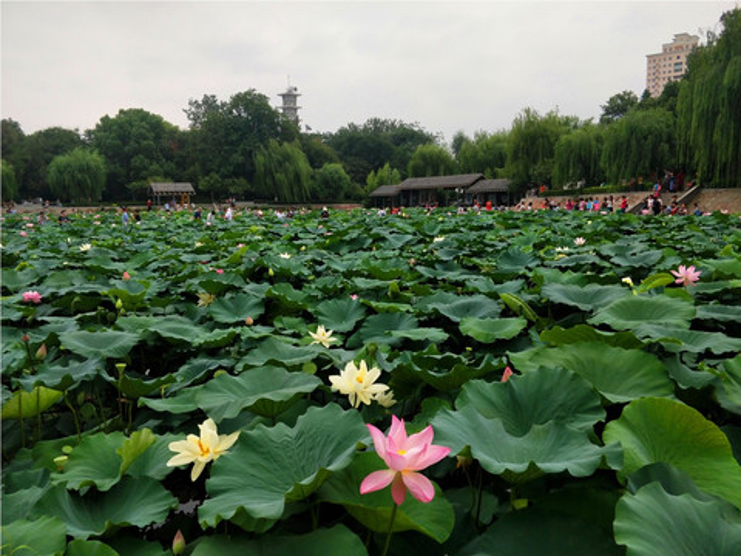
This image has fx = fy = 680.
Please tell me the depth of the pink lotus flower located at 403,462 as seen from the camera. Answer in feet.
about 5.4 ft
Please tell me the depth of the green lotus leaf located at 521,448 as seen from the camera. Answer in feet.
about 5.6 ft
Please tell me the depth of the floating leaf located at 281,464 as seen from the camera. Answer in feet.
about 5.6 ft
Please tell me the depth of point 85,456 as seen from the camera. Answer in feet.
about 5.9 ft
